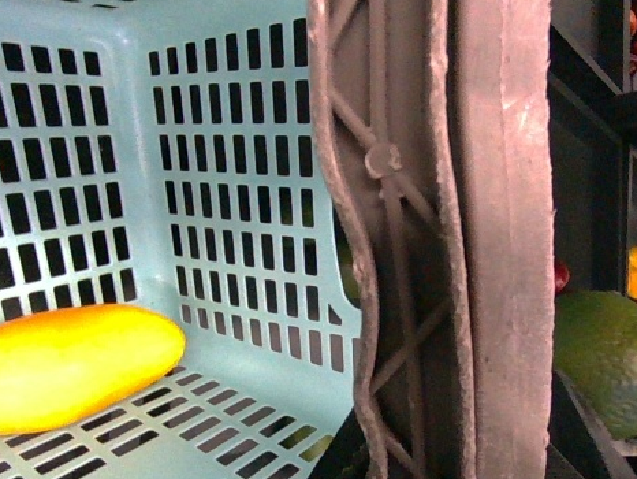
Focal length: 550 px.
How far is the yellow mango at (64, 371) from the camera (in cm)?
28.7
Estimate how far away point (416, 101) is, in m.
0.070
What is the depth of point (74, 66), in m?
0.291
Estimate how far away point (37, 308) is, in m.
0.304
